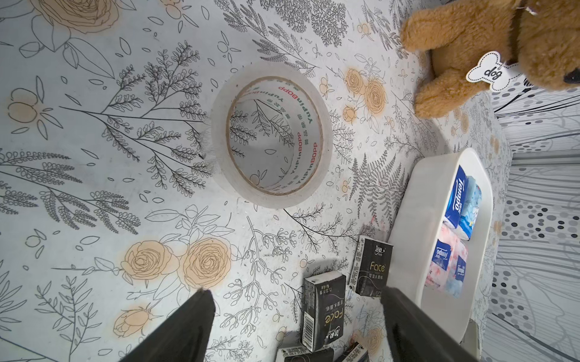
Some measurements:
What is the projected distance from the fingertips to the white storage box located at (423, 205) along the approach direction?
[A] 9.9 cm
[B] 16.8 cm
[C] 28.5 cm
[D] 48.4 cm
[B] 16.8 cm
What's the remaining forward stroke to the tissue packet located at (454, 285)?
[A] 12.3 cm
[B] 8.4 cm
[A] 12.3 cm
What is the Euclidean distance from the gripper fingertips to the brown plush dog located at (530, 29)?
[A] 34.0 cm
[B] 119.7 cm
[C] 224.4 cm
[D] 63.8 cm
[A] 34.0 cm
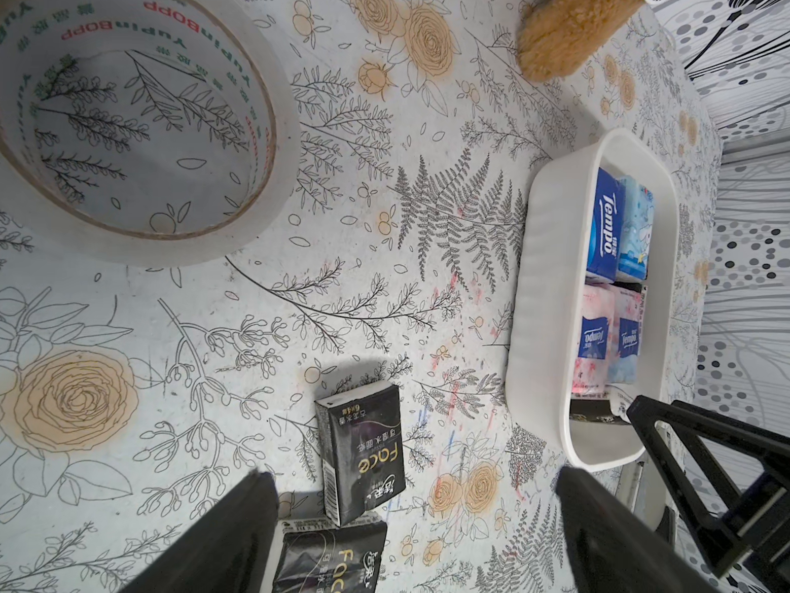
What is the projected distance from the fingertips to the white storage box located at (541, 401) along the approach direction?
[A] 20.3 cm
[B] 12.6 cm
[B] 12.6 cm
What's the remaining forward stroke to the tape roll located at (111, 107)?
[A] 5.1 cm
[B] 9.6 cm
[B] 9.6 cm
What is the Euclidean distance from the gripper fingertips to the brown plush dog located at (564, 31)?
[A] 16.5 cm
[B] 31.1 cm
[B] 31.1 cm
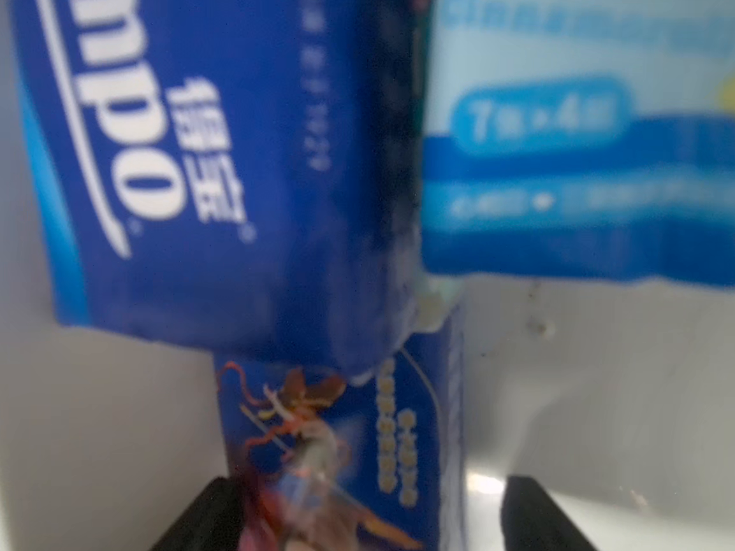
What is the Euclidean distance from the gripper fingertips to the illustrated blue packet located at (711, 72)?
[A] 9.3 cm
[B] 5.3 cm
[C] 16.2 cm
[A] 9.3 cm
